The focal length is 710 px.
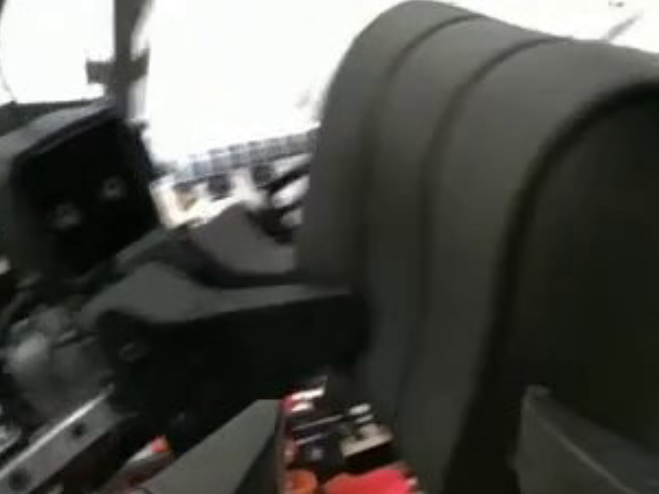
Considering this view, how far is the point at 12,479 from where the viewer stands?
0.637ft

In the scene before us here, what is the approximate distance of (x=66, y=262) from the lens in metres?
0.24

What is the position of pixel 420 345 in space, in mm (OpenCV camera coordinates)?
(22, 24, 169)

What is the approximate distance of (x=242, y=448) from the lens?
3.26 inches

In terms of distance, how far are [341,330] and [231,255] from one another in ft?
0.18

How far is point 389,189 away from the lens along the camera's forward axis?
0.605 ft

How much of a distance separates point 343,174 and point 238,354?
0.192 ft

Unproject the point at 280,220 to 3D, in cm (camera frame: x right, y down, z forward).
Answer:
(-1.8, -0.9, 25.5)

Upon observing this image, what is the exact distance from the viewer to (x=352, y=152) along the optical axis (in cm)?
19.8

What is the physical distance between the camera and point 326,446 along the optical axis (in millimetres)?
2583

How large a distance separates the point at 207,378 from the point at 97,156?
9.1 cm

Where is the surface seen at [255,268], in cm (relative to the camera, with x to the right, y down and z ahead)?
(-2.3, 0.7, 22.6)

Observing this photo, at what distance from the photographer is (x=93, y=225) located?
0.24 meters

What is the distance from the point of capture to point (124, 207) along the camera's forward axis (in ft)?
0.82

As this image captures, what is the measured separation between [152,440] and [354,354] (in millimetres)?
65

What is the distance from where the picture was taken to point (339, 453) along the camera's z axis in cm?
264.1
